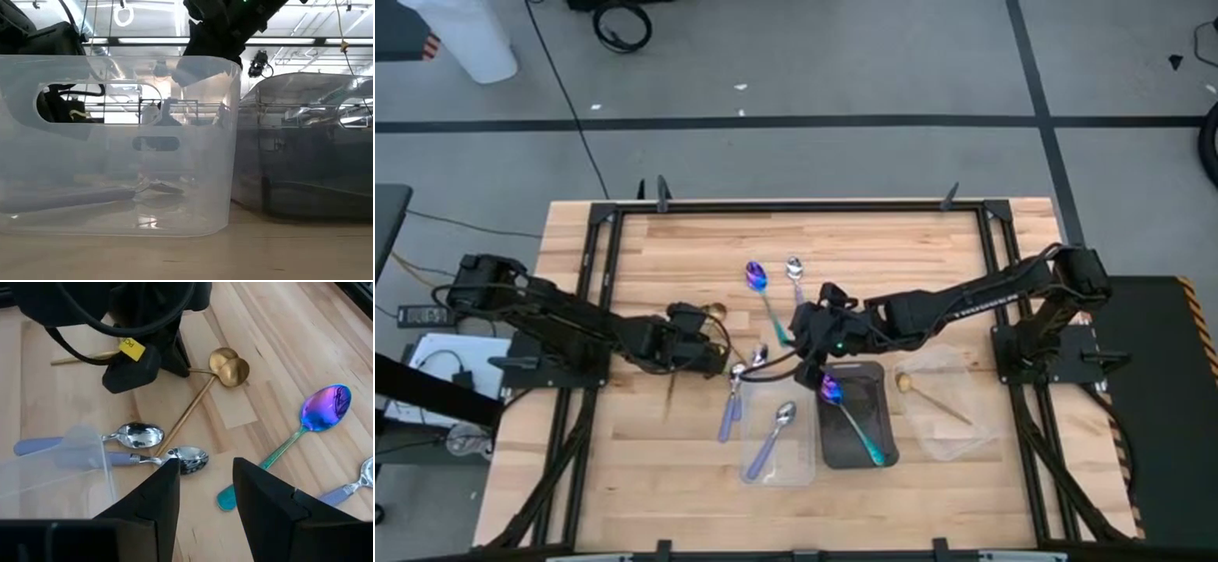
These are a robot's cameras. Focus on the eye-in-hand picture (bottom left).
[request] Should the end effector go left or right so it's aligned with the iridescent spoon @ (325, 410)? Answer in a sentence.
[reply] From the hand's current position, the iridescent spoon @ (325, 410) is to the right.
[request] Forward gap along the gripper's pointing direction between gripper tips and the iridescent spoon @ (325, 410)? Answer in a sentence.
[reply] The fingertips would draw even with the iridescent spoon @ (325, 410) after a forward move of 176mm.
